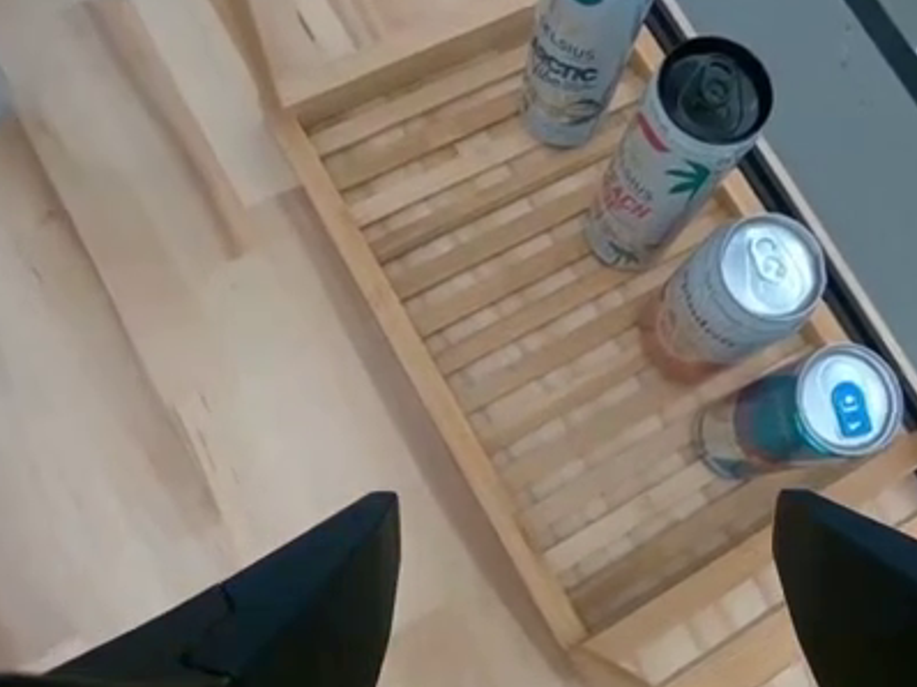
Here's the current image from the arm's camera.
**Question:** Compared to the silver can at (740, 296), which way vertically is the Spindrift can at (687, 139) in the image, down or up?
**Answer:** Up.

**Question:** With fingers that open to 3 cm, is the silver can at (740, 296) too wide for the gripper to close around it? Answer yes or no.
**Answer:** Yes.

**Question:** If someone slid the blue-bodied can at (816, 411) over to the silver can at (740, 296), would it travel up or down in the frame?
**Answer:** Up.

